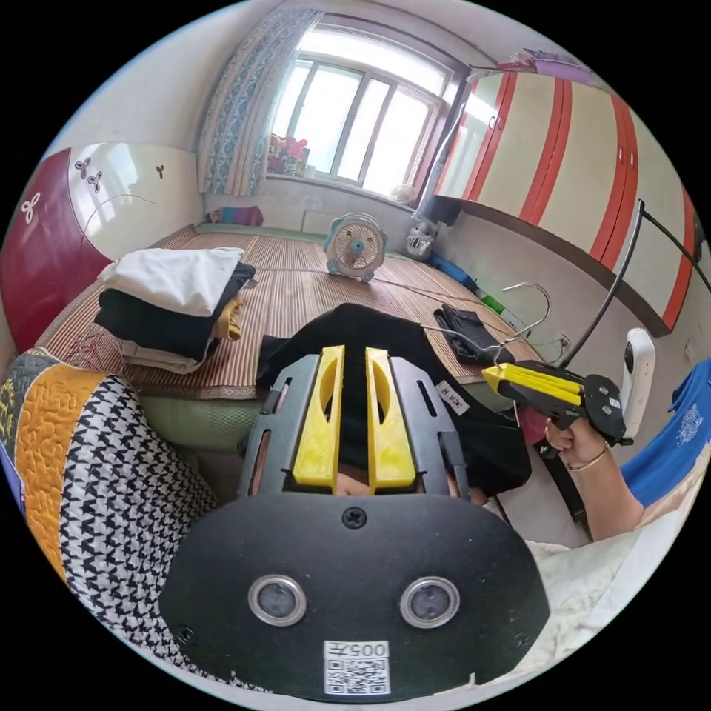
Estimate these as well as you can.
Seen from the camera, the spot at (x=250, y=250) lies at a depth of 113 centimeters.
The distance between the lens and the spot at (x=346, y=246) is 103 centimeters.
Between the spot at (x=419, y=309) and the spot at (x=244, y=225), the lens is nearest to the spot at (x=419, y=309).
